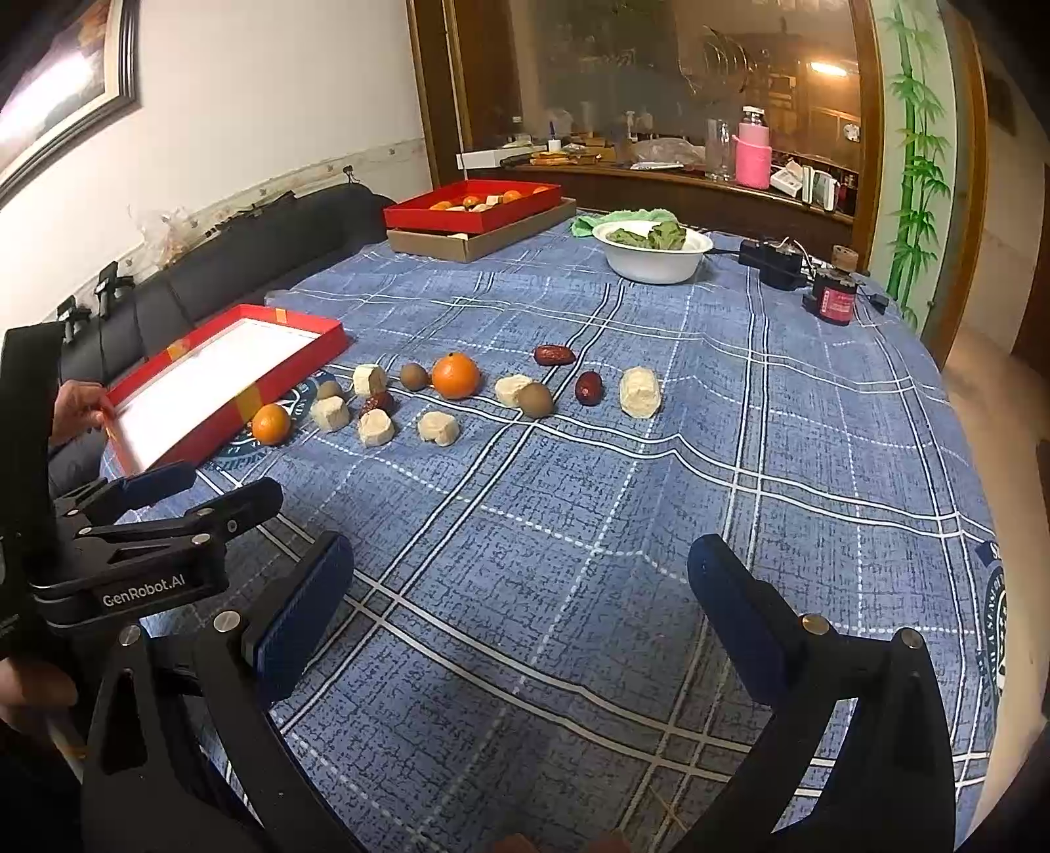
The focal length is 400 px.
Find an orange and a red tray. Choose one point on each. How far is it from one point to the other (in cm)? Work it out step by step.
Orange: pixel (457, 377), depth ≈ 28.7 cm
Red tray: pixel (413, 214), depth ≈ 59.5 cm
Offset in the image plane ≈ 34.8 cm
Depth offset = 59.5 - 28.7 = 30.8 cm
Distance = √(offset in the image plane² + depth offset²) = √(34.8² + 30.8²) = 46.5 cm
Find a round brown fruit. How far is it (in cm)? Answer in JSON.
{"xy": [413, 374], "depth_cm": 30.7}
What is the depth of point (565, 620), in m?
0.165
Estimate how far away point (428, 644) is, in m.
0.160
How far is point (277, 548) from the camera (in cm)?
20.4
